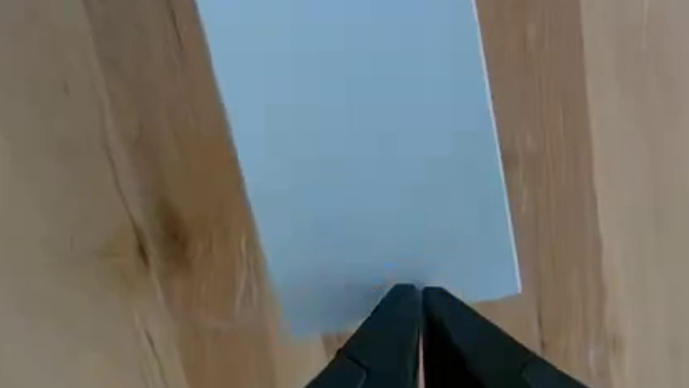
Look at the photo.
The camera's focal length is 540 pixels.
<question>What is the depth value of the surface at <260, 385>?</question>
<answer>It's about 6.6in away.</answer>
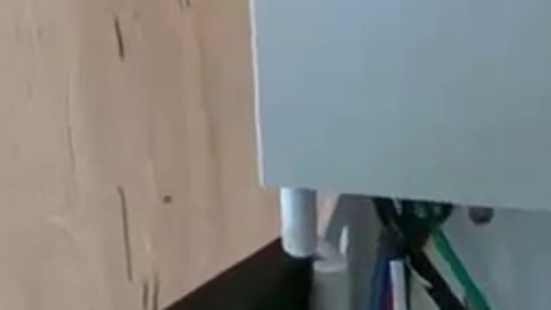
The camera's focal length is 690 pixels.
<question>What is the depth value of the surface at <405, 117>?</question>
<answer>It's about 2.9in away.</answer>
